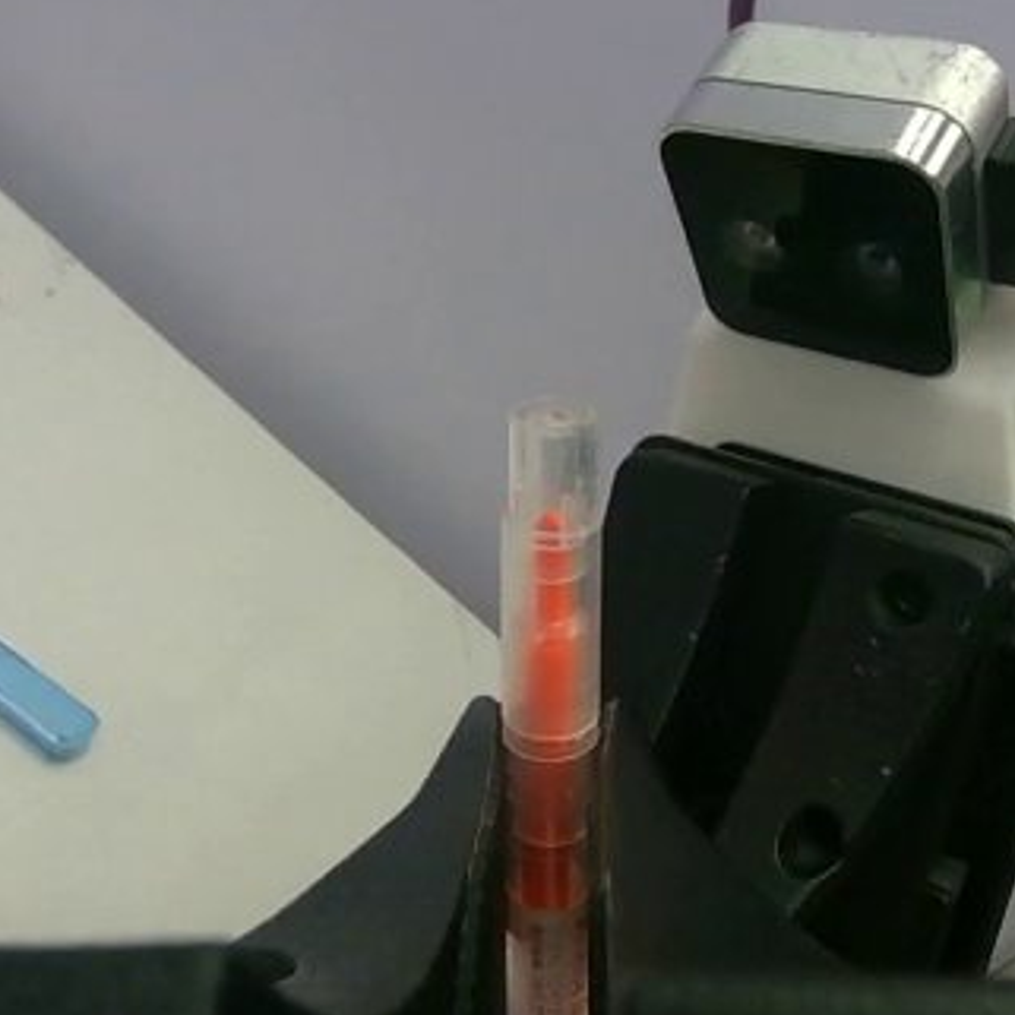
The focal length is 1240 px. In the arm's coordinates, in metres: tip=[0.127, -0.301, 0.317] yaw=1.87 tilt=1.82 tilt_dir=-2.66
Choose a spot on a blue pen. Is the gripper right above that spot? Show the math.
Blue pen: pixel (11, 687)
Where the gripper would land: below the picture
Error right in the picture ~ -0.069 m
Error up in the picture ~ 0.292 m
Picture right, in the arm's axes = (cos(yaw), sin(yaw)) = (cos(1.87), sin(1.87)) = (-0.295, 0.956)
Picture up, in the arm's axes = (-sin(yaw), cos(yaw)) = (-0.956, -0.295)
Move = error right * picture right + error up * picture up = -0.069 * (-0.295, 0.956) + 0.292 * (-0.956, -0.295) = (-0.259, -0.152) m
New position = tip + move = (0.127, -0.301) + (-0.259, -0.152) = (-0.132, -0.453) m
Distance to move = sqrt((-0.259)**2 + (-0.152)**2) = 0.300 m
Lined up (within 0.02 m)? 0.300 >= 0.02, so no
